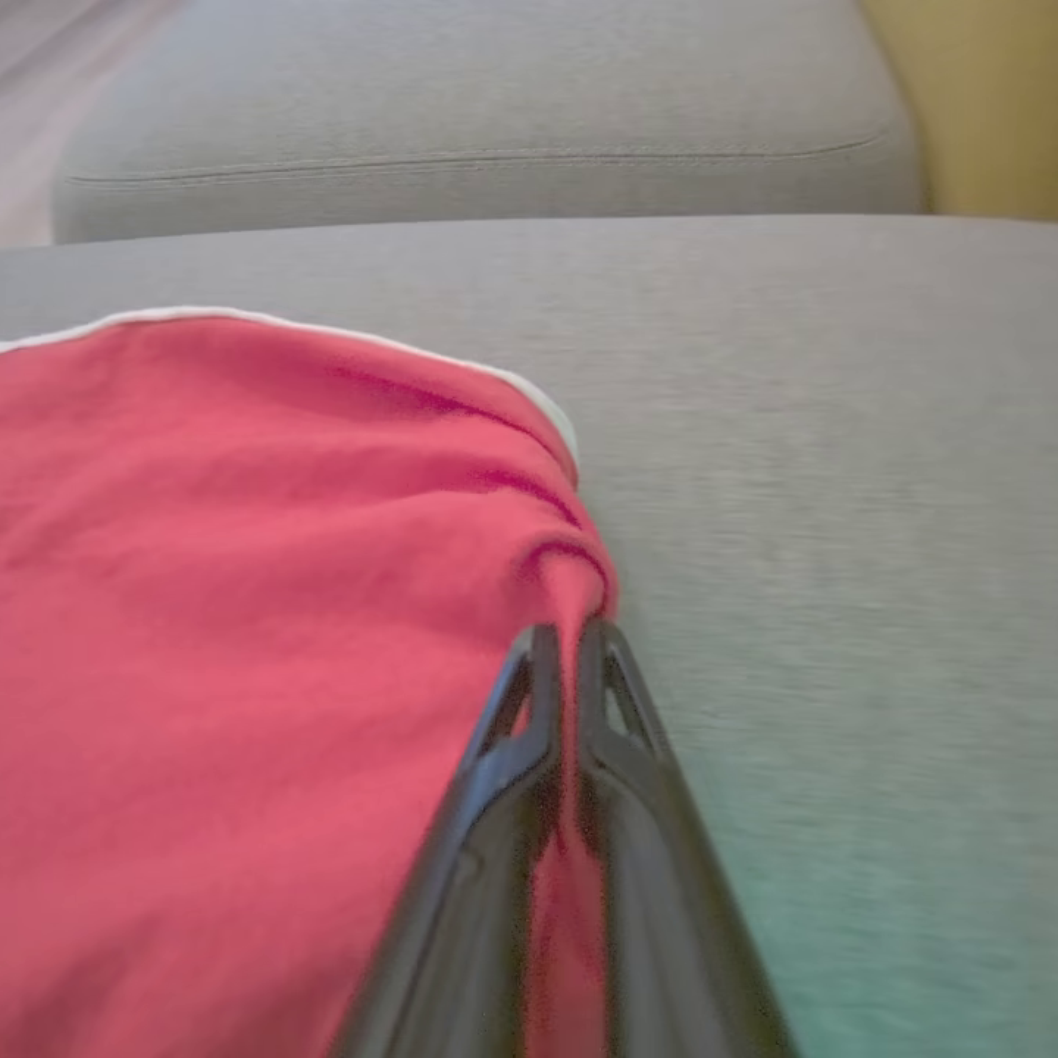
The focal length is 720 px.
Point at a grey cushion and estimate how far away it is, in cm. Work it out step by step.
Position in the image: (300, 112)
Edge pixels: (87, 122), (896, 93)
Apparent size = √((896 - 87)² + (122 - 93)²) = 810 px
True size ≈ 53.9 cm
Distance from the camera = focal length × true size / apparent size = 720 × 53.9 / 810 = 47.9 cm
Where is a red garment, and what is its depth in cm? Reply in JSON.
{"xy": [25, 810], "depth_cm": 14.1}
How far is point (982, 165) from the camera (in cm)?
39.6
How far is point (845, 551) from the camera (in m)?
0.185
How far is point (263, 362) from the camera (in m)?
0.205
